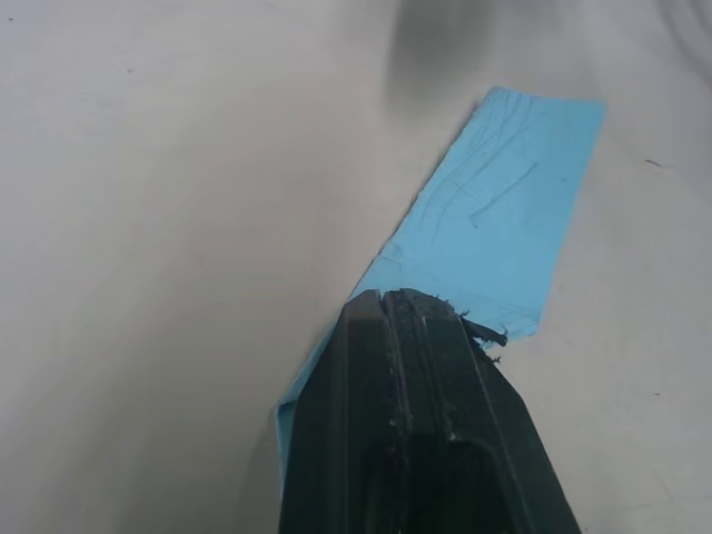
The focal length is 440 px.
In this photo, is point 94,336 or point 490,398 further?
point 94,336

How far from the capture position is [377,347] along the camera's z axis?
6.7cm

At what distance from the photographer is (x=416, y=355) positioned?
0.065 m

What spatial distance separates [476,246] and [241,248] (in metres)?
0.058

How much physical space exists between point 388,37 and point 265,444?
5.49 inches

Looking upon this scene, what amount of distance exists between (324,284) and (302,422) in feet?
0.146

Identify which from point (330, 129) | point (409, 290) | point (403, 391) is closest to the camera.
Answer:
point (403, 391)

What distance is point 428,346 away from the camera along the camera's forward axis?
0.067 m

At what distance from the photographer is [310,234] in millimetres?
111

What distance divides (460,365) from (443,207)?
0.056m

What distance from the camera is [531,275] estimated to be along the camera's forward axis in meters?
0.111

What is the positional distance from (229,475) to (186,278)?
44 millimetres

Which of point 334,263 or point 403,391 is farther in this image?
point 334,263

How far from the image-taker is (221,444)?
0.083 metres

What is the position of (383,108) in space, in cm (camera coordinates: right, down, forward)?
(0.8, -5.0, 13.9)

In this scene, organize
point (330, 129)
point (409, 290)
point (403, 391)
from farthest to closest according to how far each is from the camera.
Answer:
point (330, 129)
point (409, 290)
point (403, 391)

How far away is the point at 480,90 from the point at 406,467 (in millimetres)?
135

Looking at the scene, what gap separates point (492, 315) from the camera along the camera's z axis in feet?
0.340

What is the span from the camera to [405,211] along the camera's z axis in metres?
0.119

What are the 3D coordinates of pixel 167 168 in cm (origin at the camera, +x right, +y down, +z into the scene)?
(-5.0, -2.6, 11.5)

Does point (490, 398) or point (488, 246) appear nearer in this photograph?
point (490, 398)

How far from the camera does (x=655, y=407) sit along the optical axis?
0.103 metres

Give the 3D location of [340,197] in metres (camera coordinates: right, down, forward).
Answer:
(-0.004, -0.019, 0.119)
